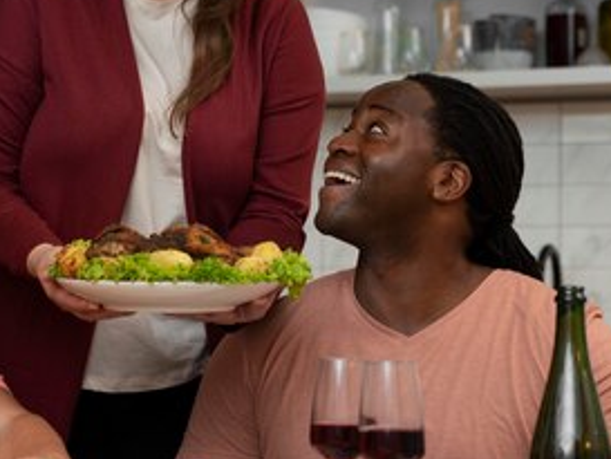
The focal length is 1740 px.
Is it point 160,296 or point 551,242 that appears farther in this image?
point 551,242

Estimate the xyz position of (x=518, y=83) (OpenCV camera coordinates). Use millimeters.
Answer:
(479, -330, 3983)

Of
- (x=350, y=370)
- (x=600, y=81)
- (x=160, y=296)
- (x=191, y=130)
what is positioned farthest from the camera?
(x=600, y=81)

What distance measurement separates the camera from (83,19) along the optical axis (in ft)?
8.23

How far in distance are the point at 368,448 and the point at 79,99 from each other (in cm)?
92

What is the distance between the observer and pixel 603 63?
4.01 meters

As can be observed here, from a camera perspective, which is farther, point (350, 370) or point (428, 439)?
point (428, 439)

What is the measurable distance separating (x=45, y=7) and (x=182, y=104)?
0.25 meters

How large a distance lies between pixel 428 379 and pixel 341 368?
565 mm

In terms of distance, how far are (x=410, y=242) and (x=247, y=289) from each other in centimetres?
36

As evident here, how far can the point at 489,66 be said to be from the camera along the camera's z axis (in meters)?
4.06

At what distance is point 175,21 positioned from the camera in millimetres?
2560

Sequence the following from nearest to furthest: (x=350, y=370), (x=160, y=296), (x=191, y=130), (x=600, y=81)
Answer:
1. (x=350, y=370)
2. (x=160, y=296)
3. (x=191, y=130)
4. (x=600, y=81)

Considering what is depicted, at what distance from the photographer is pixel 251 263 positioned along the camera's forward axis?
213cm

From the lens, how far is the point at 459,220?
2.45 m

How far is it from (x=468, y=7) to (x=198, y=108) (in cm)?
190

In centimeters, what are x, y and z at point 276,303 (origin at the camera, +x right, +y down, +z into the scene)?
(-4, 10, 244)

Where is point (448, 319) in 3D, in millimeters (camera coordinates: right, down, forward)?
(190, 119, 2352)

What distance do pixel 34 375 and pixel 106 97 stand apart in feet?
1.35

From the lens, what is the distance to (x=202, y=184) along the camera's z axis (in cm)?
250

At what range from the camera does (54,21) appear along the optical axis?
2495 mm

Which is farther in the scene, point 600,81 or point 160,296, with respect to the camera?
point 600,81

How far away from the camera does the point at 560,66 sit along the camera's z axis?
4.05 metres
